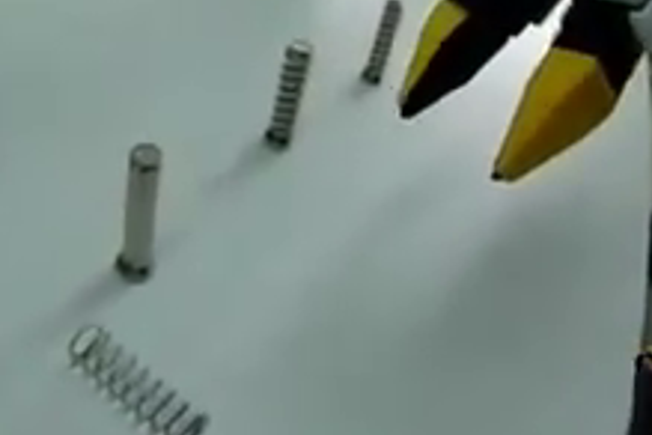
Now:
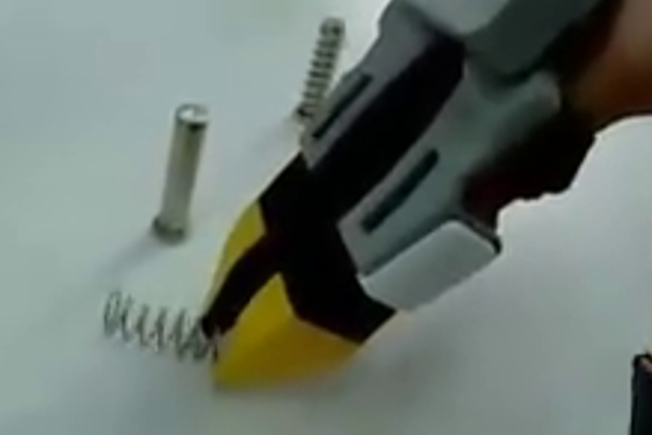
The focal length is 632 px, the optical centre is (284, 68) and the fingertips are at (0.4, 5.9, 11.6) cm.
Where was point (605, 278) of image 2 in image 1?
[589, 289]
